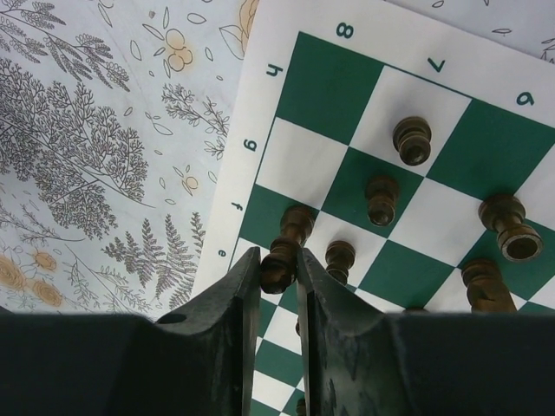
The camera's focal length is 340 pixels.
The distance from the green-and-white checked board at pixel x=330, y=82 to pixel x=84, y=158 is 15 centimetres.
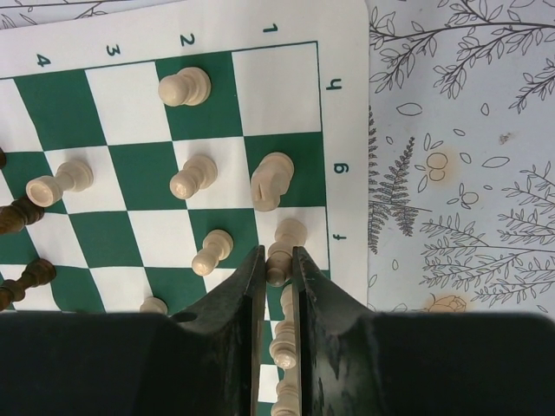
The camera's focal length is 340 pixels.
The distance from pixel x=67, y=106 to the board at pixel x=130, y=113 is 3 centimetres.
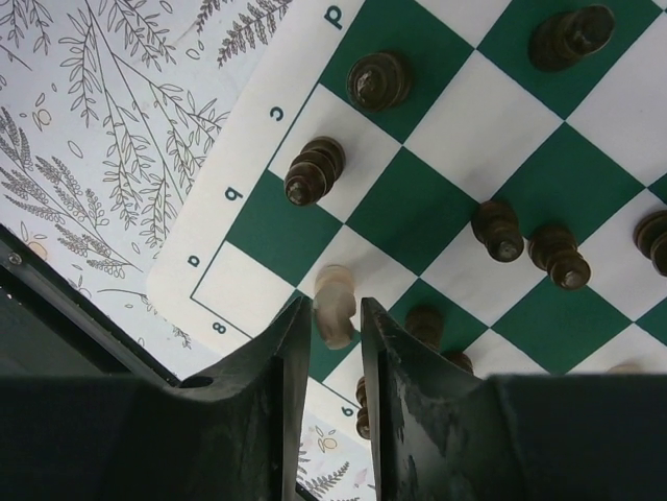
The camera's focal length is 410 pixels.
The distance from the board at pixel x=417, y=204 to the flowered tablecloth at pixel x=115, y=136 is 12 centimetres.
